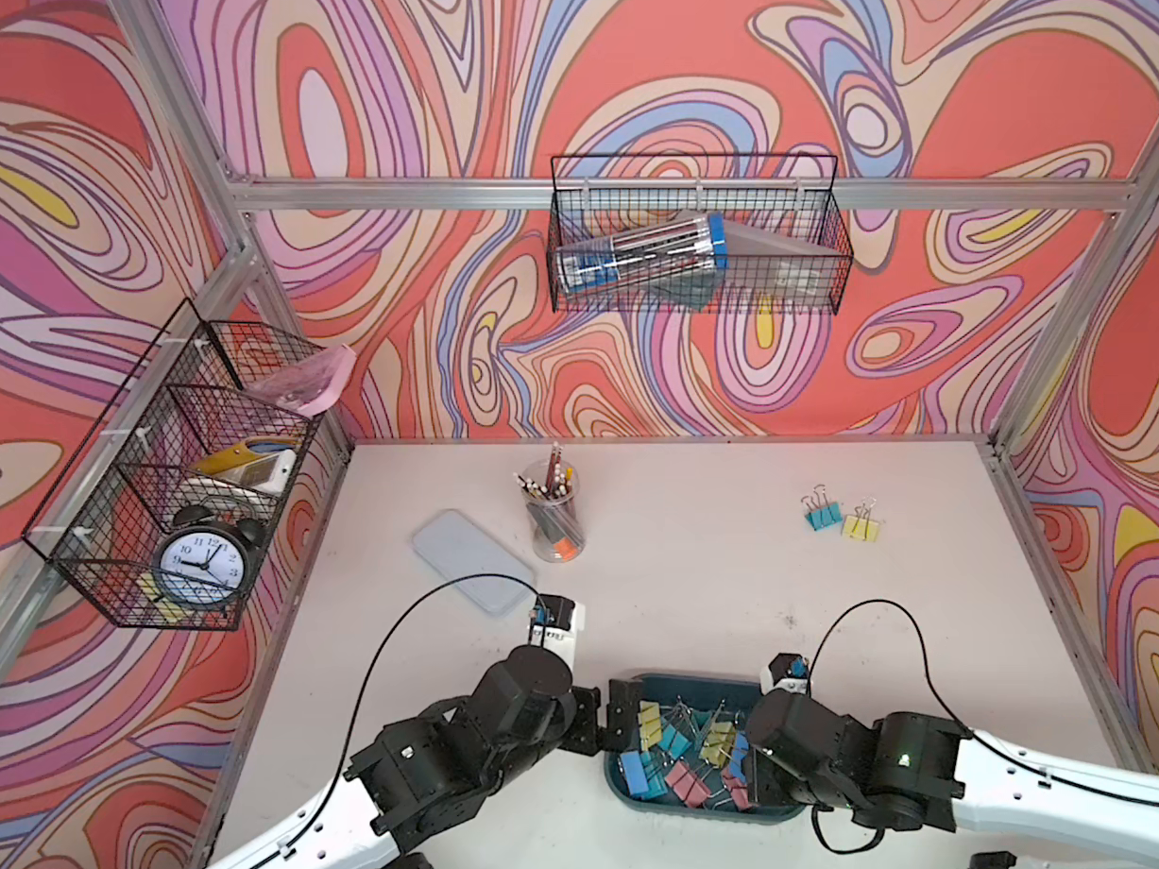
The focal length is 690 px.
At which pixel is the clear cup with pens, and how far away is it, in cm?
(549, 493), 94.8 cm
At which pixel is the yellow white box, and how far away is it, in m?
(267, 464), 0.756 m
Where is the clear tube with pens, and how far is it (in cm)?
(685, 248), 79.7 cm
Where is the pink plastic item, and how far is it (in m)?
(310, 385), 0.786 m
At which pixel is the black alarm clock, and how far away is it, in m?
(204, 565), 0.687 m
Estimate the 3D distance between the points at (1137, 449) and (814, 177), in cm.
56.6
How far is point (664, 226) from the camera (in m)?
0.82
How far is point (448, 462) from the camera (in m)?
1.26
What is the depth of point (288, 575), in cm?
108.6
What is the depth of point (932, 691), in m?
0.58
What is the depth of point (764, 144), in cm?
89.5
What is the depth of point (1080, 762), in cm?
50.0
